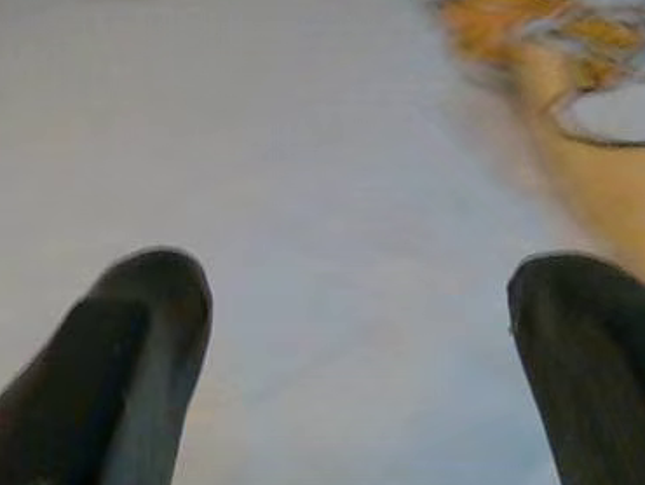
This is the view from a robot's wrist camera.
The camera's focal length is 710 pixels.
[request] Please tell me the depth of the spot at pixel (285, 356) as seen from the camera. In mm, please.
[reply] Close to 389mm.
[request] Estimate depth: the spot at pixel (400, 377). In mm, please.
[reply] Maybe 372mm.
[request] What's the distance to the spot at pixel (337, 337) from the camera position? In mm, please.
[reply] The depth is 397mm.
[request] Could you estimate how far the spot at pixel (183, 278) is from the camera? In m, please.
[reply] Estimated at 0.095m.
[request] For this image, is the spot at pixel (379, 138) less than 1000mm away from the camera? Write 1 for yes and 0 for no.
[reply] 1
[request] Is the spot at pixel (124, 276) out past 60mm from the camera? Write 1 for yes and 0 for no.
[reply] 1
